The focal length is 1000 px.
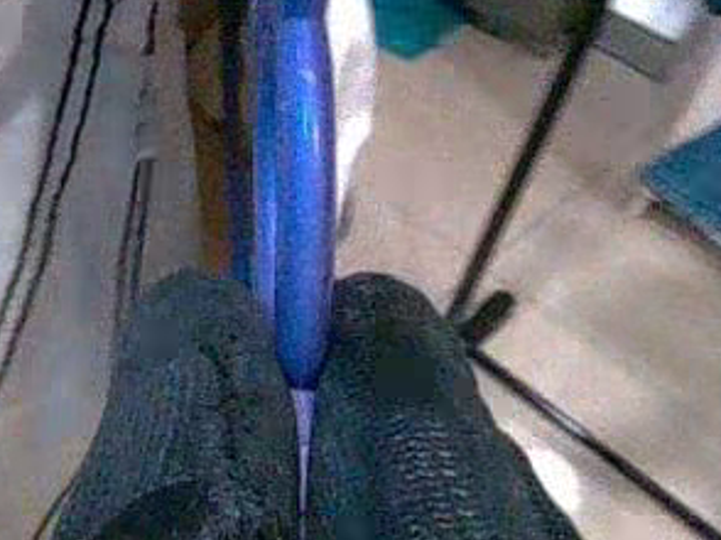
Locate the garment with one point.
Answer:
(23, 315)

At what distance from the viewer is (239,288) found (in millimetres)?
82

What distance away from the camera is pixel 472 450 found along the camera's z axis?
7.0 cm

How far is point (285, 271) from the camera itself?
81 mm

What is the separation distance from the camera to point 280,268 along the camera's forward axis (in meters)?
0.081

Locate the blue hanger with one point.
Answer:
[297, 94]

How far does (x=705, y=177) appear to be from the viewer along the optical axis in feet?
2.264
